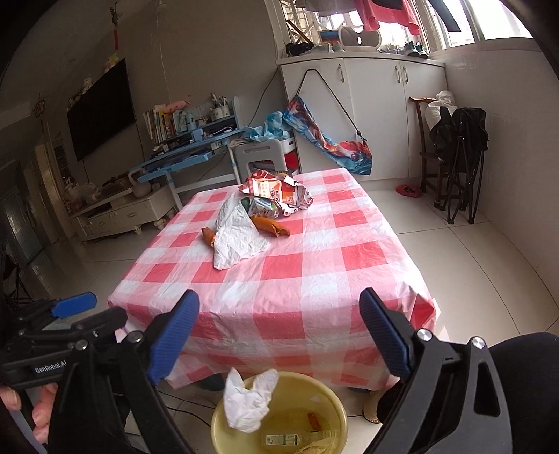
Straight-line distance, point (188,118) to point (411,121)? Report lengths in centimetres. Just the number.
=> 164.2
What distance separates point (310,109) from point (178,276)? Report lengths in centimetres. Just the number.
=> 125.4
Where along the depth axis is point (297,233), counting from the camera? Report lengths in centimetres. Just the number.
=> 36.3
